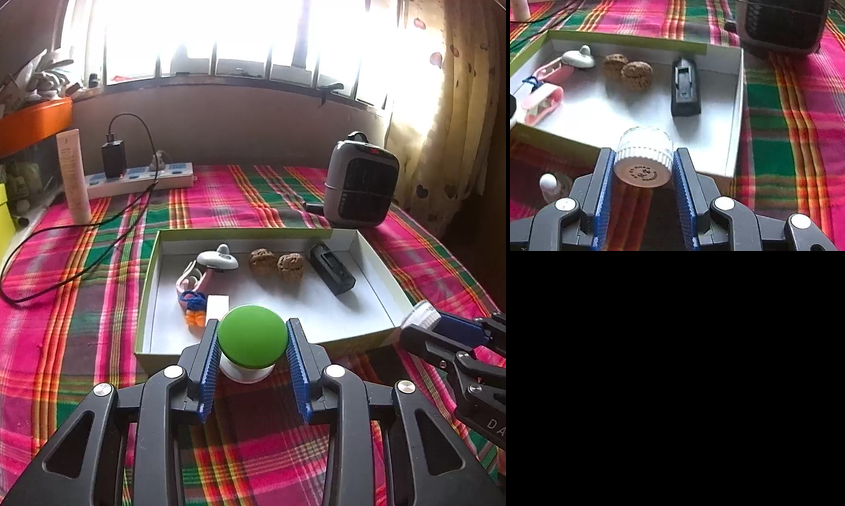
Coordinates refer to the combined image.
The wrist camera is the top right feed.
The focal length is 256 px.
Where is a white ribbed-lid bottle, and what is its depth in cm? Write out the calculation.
Position in the image: (643, 161)
Edges: (616, 154), (672, 160)
Span in the image = √((672 − 616)² + (160 − 154)²) = 56 px
Real span ≈ 2.5 cm
Distance = focal length × real span ÷ span in the image = 256 × 2.5 ÷ 56 = 11.4 cm
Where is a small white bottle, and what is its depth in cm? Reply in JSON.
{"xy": [550, 185], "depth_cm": 15.6}
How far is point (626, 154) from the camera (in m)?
0.106
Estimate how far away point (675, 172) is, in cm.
10.6
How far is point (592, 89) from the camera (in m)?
0.267
